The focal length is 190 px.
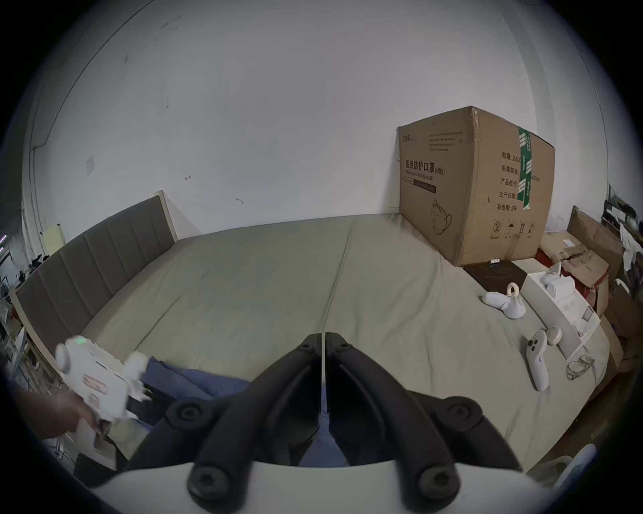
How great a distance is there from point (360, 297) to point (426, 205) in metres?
0.530

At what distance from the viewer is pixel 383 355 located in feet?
1.013

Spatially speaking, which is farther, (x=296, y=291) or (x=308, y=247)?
(x=308, y=247)

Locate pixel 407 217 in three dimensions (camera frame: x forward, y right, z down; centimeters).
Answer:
(93.3, 45.9, -21.3)

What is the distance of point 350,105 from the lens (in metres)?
0.778

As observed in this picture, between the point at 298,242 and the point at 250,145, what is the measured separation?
63.0cm

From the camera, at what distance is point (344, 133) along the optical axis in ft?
2.807

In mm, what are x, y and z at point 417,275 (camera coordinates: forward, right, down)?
(507, 278, 52)

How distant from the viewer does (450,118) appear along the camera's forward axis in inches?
15.64

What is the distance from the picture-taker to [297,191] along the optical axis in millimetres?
1014

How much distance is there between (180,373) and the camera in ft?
0.895

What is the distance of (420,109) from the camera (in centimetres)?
75.1

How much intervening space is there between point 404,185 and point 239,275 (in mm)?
906

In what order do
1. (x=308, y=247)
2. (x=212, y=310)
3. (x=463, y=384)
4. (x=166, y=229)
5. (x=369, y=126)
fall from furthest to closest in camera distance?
(x=166, y=229)
(x=369, y=126)
(x=308, y=247)
(x=212, y=310)
(x=463, y=384)

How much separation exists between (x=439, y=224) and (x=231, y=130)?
1128 millimetres

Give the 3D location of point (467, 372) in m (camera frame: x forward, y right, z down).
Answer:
(0.236, 0.266, 0.210)

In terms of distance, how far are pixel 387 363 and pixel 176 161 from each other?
1.445 meters

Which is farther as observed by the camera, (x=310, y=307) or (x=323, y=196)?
(x=323, y=196)

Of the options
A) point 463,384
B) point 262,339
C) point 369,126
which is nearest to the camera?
point 463,384

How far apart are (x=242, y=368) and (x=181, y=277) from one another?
21.60 inches

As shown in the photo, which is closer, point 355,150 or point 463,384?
point 463,384

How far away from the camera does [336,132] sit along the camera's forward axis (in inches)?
33.58

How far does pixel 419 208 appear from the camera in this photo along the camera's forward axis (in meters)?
0.773
